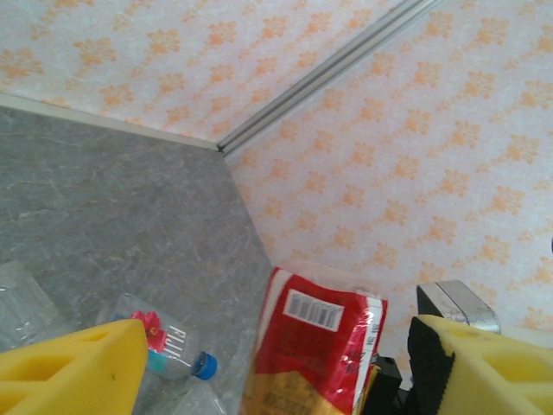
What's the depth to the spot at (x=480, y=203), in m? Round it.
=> In this image, the depth of the spot at (x=480, y=203) is roughly 0.63 m.
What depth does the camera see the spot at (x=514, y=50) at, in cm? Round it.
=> The distance between the lens and the spot at (x=514, y=50) is 60 cm.
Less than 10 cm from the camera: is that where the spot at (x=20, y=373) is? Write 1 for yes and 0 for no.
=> 1
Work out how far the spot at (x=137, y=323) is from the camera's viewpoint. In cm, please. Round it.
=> From where the picture was taken, the spot at (x=137, y=323) is about 9 cm away.
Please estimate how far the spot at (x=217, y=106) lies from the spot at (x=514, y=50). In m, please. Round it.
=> Taking depth into account, the spot at (x=217, y=106) and the spot at (x=514, y=50) are 0.56 m apart.
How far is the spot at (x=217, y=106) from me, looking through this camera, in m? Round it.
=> Looking through the camera, the spot at (x=217, y=106) is about 0.72 m away.
